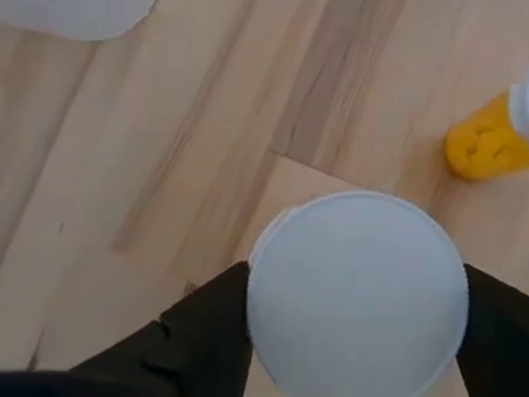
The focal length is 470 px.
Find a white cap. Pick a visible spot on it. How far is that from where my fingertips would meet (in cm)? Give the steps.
Where the fingertips would meet: at (356, 290), depth ≈ 11.0 cm
White cap: at (359, 288), depth ≈ 9.1 cm
Forward = object depth − fingertip depth = 9.1 − 11.0 = -1.9 cm
Right of the fingertips ≈ -0.1 cm
Down from the fingertips ≈ -0.4 cm
Distance = √(forward² + right² + down²) = √((-1.9)² + (-0.1)² + (-0.4)²) = 1.9 cm
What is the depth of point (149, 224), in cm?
15.9
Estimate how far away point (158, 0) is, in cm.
16.3
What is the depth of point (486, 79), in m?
0.17
